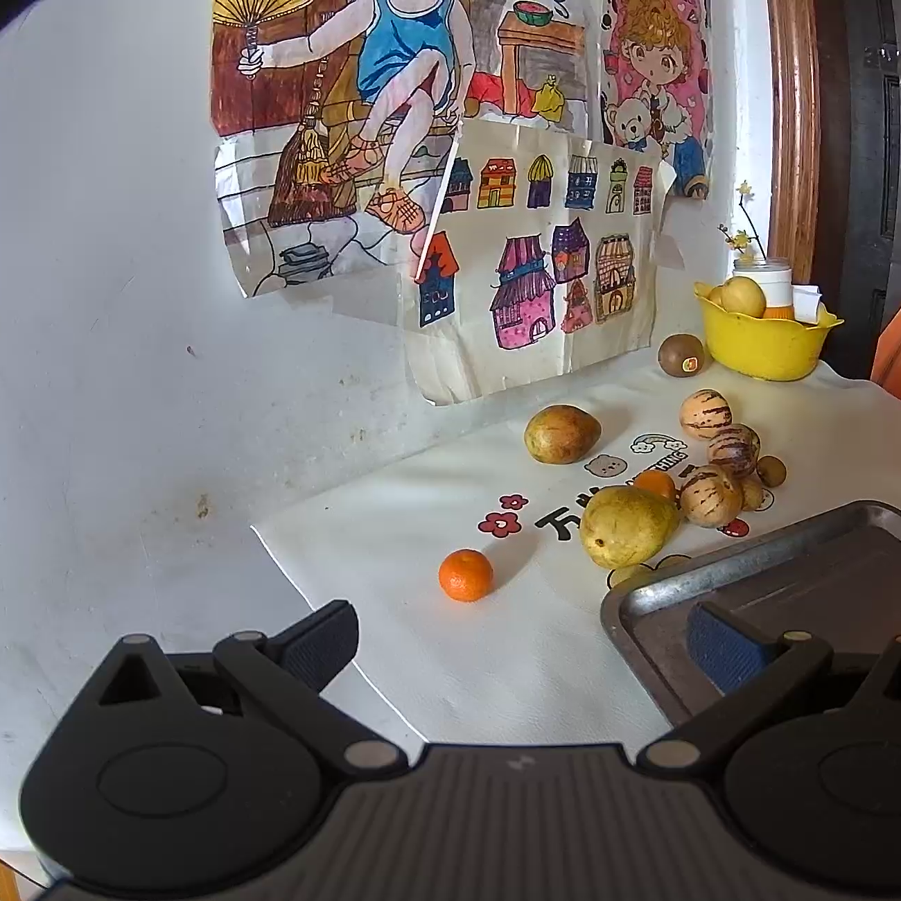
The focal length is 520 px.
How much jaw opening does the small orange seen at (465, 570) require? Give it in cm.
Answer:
3.4 cm
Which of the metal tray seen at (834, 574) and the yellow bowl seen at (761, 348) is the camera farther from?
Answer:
The yellow bowl
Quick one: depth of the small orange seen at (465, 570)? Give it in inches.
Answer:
12.1 in
